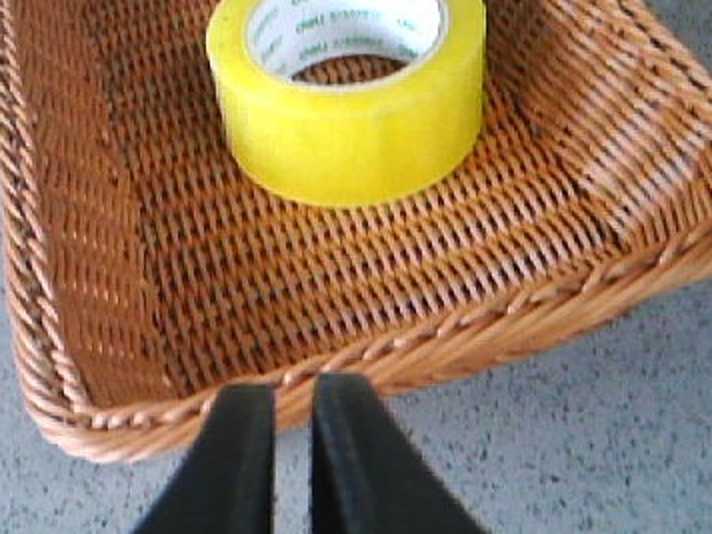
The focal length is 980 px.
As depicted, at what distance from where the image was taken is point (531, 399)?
0.338 meters

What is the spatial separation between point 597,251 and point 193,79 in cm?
19.4

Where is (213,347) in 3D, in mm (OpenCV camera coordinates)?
(-50, 28, 344)

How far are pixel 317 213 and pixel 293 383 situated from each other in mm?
121

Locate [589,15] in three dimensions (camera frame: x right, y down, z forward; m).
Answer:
(0.088, -0.096, 0.373)

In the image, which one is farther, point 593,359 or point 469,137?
point 469,137

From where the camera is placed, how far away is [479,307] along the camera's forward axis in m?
0.280

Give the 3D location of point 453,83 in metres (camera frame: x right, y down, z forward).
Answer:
(0.035, -0.066, 0.352)

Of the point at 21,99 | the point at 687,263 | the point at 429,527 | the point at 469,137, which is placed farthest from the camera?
the point at 469,137

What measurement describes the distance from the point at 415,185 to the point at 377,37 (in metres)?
0.085

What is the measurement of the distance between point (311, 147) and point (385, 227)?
4.3 cm

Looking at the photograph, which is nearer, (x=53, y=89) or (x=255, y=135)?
(x=255, y=135)

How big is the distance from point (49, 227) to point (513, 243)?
6.45 inches

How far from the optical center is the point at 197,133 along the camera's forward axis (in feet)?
1.356

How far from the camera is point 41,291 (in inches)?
12.00

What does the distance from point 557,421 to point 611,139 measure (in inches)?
4.14

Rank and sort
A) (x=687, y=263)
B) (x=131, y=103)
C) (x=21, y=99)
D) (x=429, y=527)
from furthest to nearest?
(x=131, y=103) → (x=21, y=99) → (x=687, y=263) → (x=429, y=527)

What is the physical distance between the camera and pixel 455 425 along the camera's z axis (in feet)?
1.099

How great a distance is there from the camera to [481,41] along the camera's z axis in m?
0.361

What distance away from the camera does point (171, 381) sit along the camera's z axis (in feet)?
1.103

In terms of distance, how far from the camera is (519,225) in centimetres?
36.7

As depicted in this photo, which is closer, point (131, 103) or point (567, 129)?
point (567, 129)

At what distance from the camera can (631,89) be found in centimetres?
35.4
